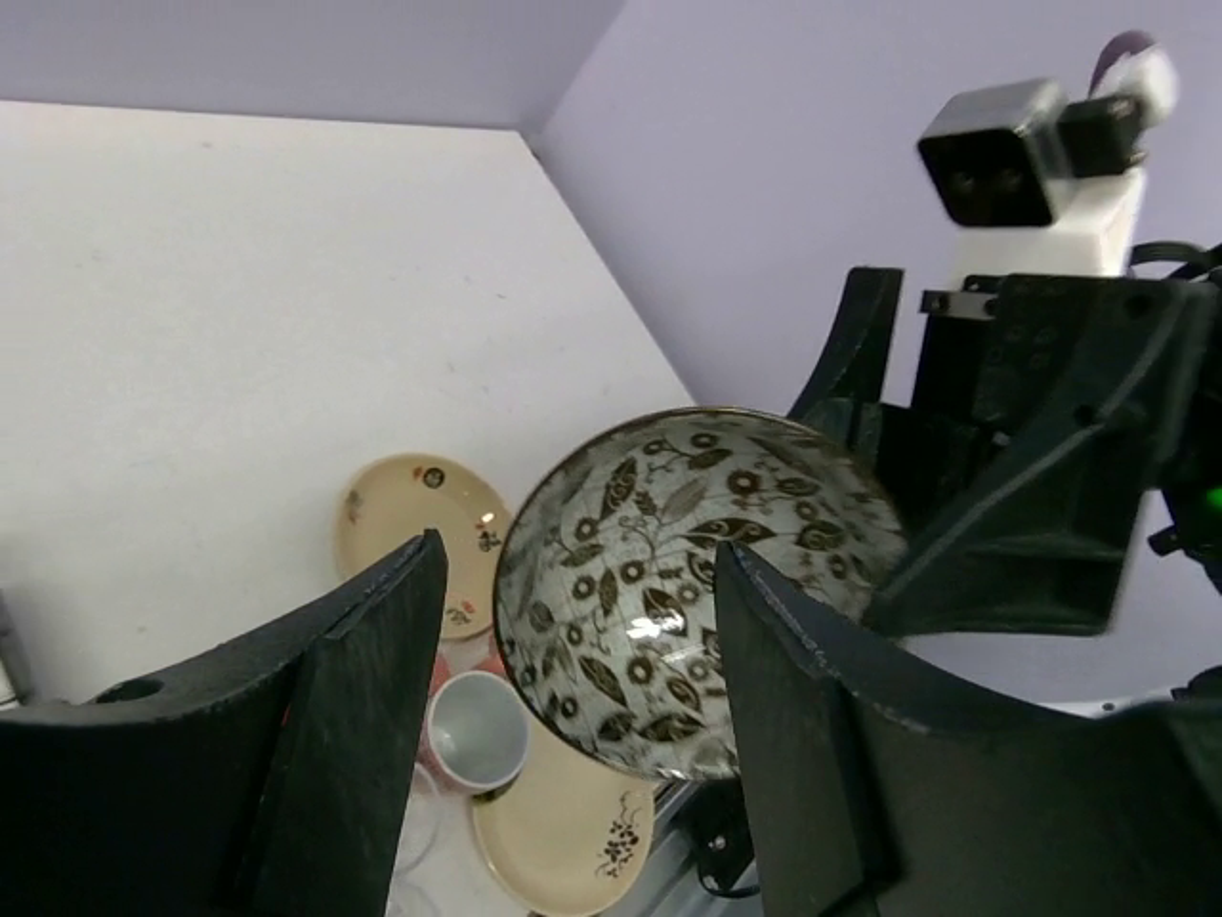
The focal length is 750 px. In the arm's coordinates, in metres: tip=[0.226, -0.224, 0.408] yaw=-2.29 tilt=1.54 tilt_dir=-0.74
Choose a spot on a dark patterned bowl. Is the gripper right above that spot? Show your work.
Dark patterned bowl: pixel (604, 619)
Going straight down, the gripper lands at: (186, 847)
Offset right in the image ≈ 0.061 m
Offset up in the image ≈ 0.034 m
Image right, in the arm's axes = (cos(yaw), sin(yaw)) = (cos(-2.29), sin(-2.29)) = (-0.659, -0.752)
Image up, in the arm's axes = (-sin(yaw), cos(yaw)) = (0.752, -0.659)
Move = offset right × image right + offset up × image up = 0.061 × (-0.659, -0.752) + 0.034 × (0.752, -0.659) = (-0.015, -0.068) m
New position = tip + move = (0.226, -0.224) + (-0.015, -0.068) = (0.211, -0.292) m
Length of the move = √((-0.015)² + (-0.068)²) = 0.070 m
Lined up (within 0.02 m)? 0.070 ≥ 0.02, so no
